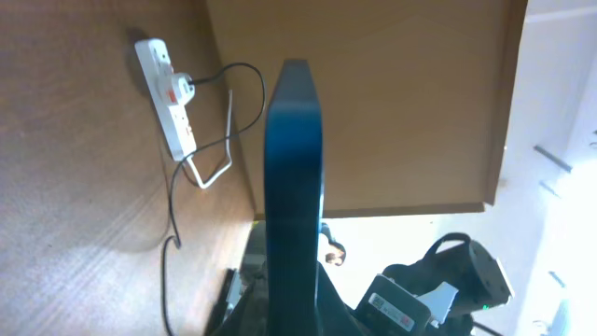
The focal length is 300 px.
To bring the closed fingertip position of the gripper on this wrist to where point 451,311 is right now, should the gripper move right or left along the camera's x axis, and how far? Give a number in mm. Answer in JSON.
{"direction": "right", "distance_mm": 136}

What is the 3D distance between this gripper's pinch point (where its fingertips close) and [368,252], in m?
3.062

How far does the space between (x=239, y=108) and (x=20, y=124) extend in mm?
665

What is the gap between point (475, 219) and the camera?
9.292 ft

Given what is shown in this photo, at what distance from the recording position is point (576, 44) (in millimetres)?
2151

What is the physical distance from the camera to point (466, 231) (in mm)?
2888

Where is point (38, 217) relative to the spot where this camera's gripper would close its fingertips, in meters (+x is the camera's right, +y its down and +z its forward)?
(-0.251, 0.013, 0.194)

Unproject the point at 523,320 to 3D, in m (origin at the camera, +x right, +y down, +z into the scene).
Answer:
(2.302, 1.561, 3.075)

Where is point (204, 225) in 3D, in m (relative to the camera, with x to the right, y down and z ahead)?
(-0.204, 0.122, 0.650)

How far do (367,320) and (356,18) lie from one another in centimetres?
75.7

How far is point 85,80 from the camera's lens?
364 millimetres

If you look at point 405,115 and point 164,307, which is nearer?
point 164,307

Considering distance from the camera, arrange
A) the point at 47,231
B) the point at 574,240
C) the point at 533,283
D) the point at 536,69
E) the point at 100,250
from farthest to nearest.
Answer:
the point at 533,283, the point at 574,240, the point at 536,69, the point at 100,250, the point at 47,231

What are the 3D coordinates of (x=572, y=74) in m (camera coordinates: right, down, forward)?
(2.038, -0.704, 2.239)

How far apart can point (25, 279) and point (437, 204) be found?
40.44 inches

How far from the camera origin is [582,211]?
2330 mm

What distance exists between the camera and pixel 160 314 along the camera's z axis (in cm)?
46.1

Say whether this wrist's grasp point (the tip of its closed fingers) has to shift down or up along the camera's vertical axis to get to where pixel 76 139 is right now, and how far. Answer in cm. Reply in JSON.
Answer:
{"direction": "up", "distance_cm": 6.7}

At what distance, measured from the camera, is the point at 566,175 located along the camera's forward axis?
8.148 feet

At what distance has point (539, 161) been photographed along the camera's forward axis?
8.365ft

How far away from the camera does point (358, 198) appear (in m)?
1.026

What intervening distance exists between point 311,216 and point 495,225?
3.392 m

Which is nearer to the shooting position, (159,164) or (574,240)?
(159,164)

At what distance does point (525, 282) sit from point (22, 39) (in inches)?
158.38

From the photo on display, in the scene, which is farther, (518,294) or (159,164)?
(518,294)

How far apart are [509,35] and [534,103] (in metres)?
2.070

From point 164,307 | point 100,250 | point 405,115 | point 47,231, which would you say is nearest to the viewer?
point 47,231
